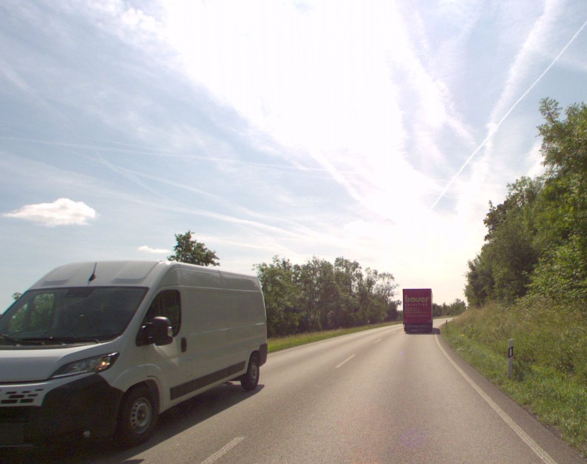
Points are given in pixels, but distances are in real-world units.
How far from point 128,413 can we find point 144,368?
67 centimetres

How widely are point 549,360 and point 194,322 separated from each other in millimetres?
9284

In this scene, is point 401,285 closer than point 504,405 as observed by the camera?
No

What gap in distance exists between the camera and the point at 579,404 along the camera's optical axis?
554cm

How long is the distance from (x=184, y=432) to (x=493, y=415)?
4392 mm

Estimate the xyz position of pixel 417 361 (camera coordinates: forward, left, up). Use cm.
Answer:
(1345, -404, -421)

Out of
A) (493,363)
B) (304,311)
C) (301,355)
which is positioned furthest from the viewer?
(304,311)

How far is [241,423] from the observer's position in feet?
20.7

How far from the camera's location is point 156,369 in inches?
247

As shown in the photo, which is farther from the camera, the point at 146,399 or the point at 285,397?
the point at 285,397

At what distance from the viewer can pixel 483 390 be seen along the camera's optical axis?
305 inches

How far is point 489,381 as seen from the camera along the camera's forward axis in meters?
8.83

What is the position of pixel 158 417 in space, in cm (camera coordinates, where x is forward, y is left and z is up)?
(625, 186, -258)

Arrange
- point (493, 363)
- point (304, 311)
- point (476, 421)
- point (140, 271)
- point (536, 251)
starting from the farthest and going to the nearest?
1. point (304, 311)
2. point (536, 251)
3. point (493, 363)
4. point (140, 271)
5. point (476, 421)

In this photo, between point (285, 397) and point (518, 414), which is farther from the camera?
point (285, 397)

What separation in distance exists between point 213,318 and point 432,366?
7.48 m

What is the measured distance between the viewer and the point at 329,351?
18.7 meters

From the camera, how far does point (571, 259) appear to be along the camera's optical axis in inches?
589

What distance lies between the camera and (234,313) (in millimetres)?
8727

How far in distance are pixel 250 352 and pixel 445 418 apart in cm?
477

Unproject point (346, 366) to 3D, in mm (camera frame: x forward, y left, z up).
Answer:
(12918, -1574, -4072)

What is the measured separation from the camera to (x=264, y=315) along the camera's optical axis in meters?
10.3

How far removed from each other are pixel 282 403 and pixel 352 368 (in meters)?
5.02
